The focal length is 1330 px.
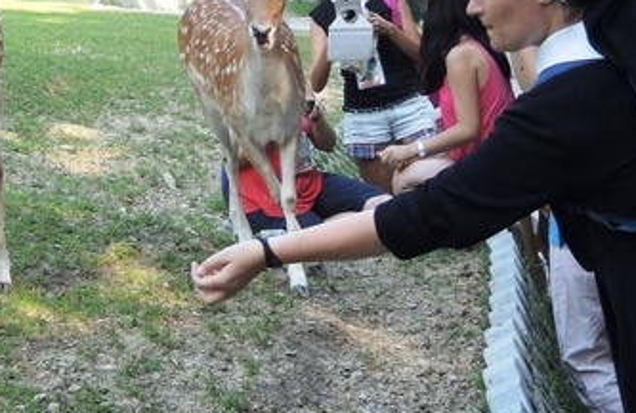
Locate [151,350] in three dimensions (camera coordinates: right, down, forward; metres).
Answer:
(-0.76, 0.66, 6.14)

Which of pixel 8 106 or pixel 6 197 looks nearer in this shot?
pixel 6 197

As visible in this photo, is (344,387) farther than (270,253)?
Yes

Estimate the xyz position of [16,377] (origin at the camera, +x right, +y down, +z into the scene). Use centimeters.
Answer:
(-127, 72, 571)

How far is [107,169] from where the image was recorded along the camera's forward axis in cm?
967

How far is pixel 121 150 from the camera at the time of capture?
10.4 meters

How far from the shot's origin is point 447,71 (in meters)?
5.81

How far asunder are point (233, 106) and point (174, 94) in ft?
18.5

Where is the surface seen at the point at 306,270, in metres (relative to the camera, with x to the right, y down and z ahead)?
(-0.06, 0.36, 7.47)

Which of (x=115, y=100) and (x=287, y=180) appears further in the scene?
(x=115, y=100)

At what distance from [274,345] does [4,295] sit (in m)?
1.45

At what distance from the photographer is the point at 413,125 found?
724cm

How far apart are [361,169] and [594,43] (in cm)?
542

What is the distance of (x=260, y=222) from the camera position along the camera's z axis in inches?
314

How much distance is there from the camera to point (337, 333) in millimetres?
6664

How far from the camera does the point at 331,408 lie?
18.8 ft

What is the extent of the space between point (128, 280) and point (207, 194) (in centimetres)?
225

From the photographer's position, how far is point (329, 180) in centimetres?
801

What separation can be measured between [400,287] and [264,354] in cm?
144

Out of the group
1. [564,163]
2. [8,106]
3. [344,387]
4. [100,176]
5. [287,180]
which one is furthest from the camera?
[8,106]

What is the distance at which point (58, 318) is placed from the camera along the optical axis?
649 centimetres

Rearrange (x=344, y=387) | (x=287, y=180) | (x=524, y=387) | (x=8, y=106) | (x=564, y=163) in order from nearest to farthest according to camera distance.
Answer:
(x=564, y=163), (x=524, y=387), (x=344, y=387), (x=287, y=180), (x=8, y=106)

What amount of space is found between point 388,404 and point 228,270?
3.31 m
